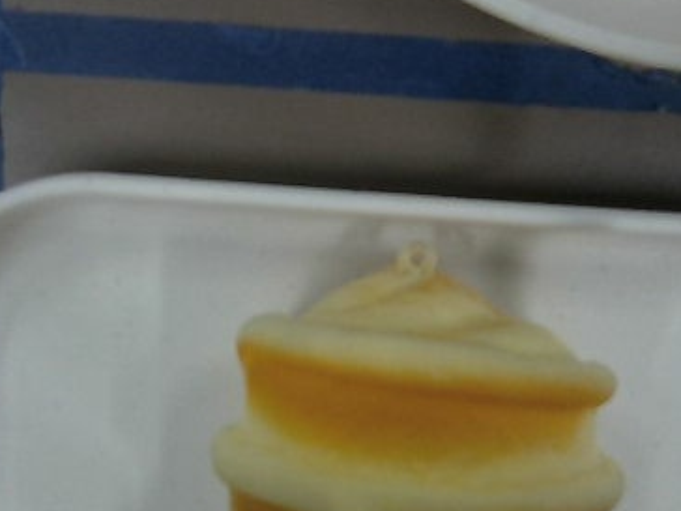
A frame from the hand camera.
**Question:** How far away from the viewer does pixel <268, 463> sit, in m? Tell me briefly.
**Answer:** The distance between the lens and pixel <268, 463> is 0.119 meters.

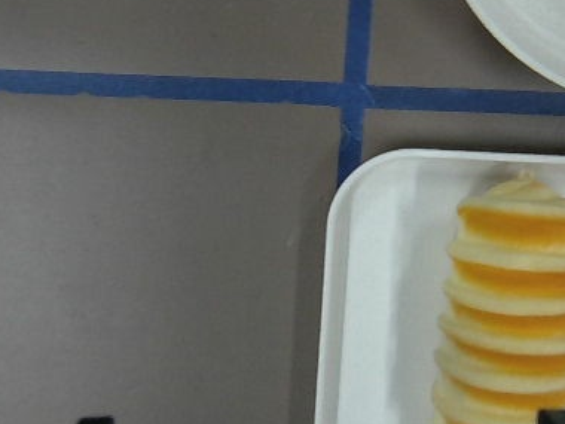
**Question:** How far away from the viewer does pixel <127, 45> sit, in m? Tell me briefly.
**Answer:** The distance between the lens and pixel <127, 45> is 0.288 meters.

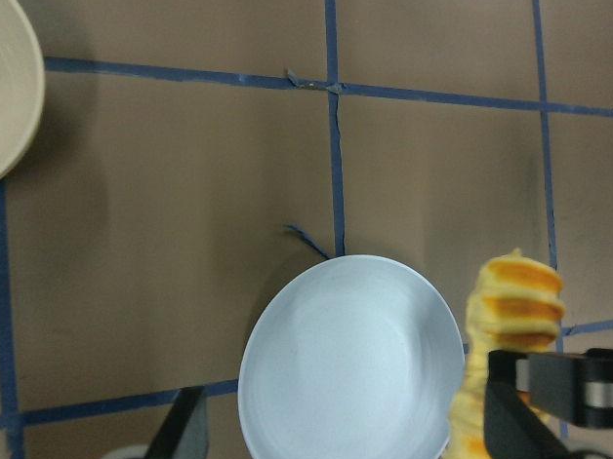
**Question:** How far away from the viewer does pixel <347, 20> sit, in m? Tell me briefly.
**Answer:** The distance between the lens and pixel <347, 20> is 0.397 meters.

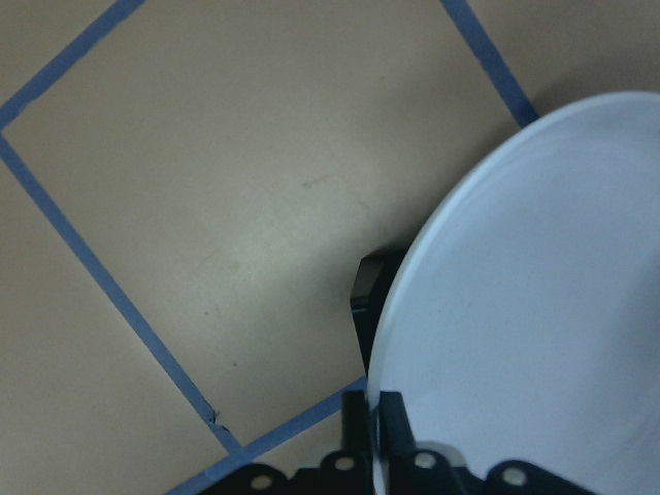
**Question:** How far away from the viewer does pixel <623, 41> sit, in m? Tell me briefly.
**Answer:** The distance between the lens and pixel <623, 41> is 0.219 meters.

